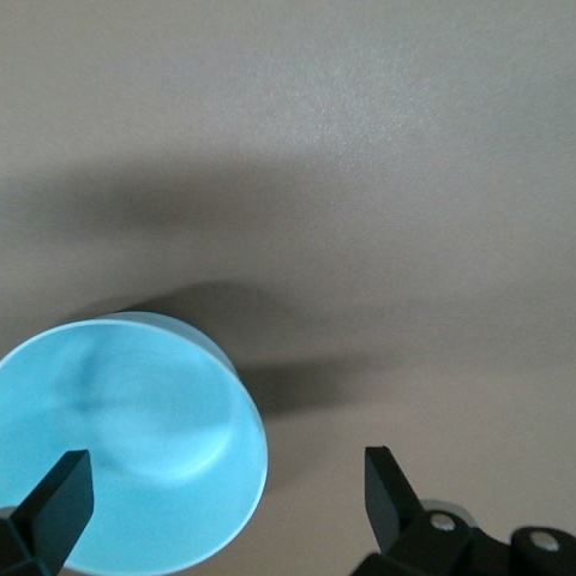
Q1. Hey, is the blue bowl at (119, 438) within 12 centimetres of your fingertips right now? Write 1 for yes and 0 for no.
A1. 1

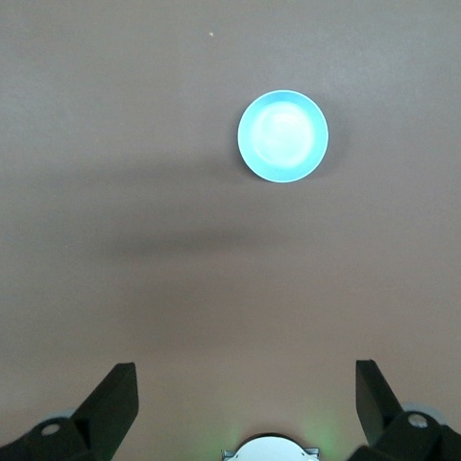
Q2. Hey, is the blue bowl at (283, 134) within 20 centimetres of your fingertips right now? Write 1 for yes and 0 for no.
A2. 0

